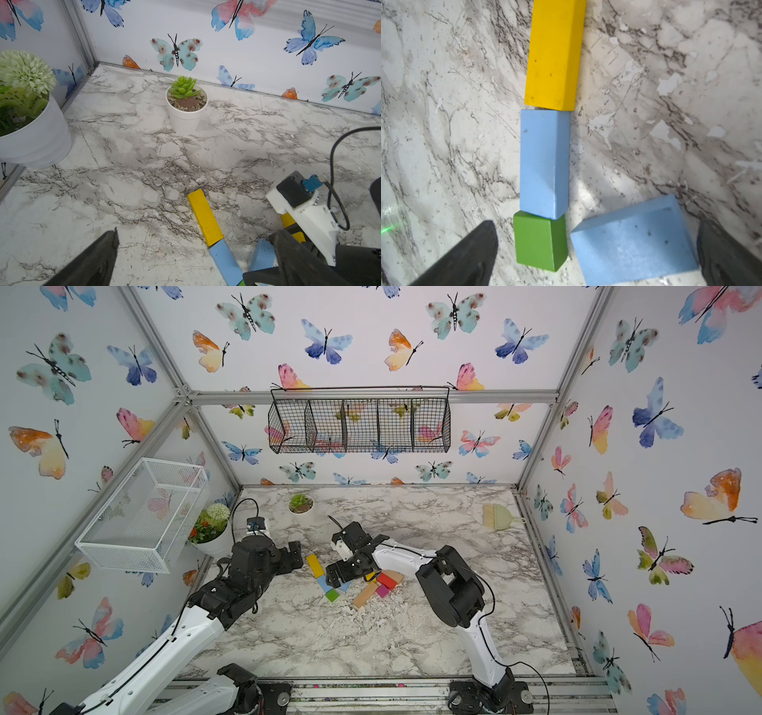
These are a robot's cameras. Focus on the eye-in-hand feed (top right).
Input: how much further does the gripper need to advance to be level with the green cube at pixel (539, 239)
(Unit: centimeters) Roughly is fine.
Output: 2
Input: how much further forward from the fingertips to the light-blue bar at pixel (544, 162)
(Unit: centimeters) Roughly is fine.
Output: 4
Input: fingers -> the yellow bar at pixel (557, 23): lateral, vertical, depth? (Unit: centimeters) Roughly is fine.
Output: left by 2, up by 8, forward by 7
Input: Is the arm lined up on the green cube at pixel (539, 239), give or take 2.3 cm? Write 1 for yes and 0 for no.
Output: 0
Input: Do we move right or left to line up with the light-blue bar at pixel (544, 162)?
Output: left
